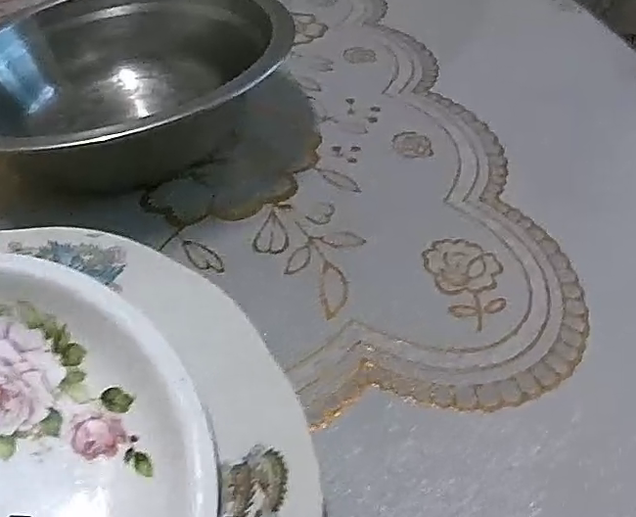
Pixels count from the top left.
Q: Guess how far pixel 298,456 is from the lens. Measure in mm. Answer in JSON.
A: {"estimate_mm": 136}
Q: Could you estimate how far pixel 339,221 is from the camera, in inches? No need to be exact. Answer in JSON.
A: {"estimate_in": 10}
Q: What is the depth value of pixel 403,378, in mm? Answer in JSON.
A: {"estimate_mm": 201}
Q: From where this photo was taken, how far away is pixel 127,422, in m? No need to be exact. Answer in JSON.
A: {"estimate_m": 0.15}
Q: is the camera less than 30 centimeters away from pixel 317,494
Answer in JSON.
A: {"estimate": true}
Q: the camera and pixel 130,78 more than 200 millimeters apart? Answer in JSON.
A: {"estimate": true}
